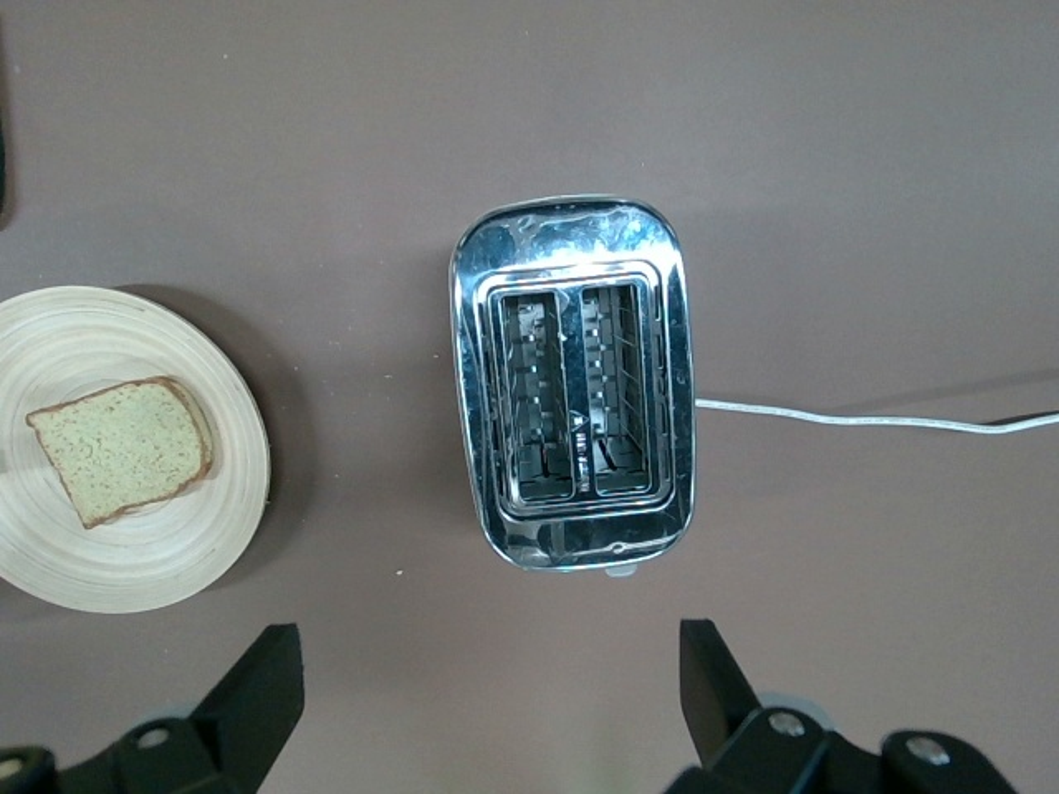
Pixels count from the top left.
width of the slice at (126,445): 5.7 in
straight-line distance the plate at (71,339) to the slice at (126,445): 4.1 in
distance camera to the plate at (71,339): 22.1 in
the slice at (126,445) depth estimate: 22.8 in
